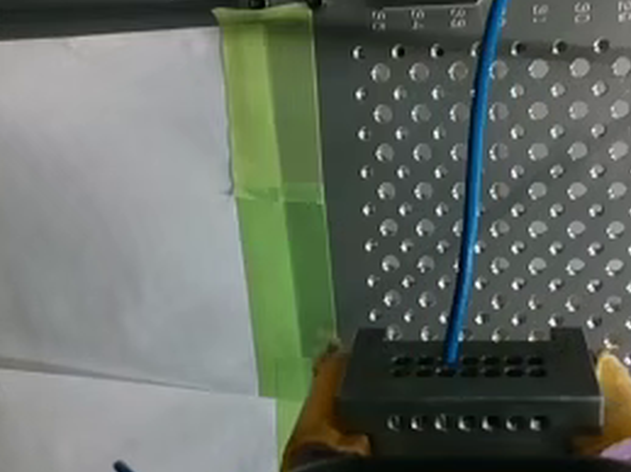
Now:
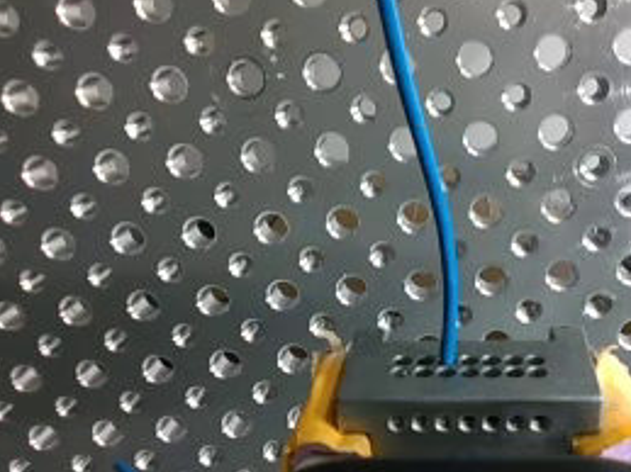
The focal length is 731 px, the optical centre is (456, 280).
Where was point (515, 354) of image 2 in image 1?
on the gripper
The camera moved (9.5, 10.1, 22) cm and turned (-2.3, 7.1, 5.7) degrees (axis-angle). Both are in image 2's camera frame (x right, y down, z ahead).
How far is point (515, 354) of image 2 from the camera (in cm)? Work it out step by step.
In image 1: it moves with the camera, so can't triangulate
Depth: about 12.4 cm
